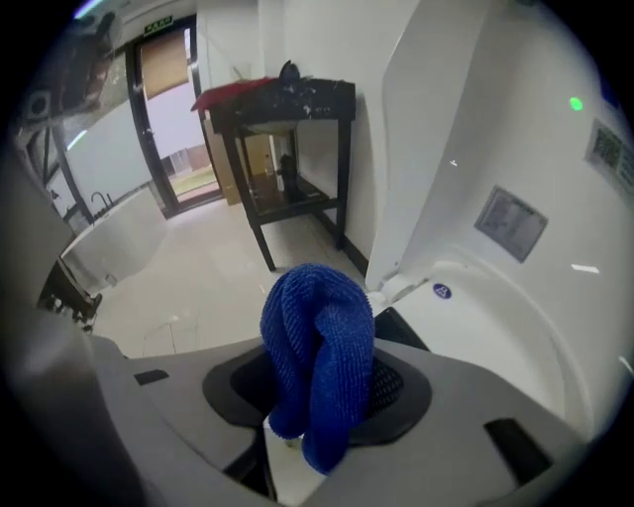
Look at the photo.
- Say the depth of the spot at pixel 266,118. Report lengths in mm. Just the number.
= 387
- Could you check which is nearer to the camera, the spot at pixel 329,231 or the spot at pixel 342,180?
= spot at pixel 342,180
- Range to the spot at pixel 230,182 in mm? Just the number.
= 1622
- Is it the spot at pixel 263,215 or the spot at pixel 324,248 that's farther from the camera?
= spot at pixel 324,248
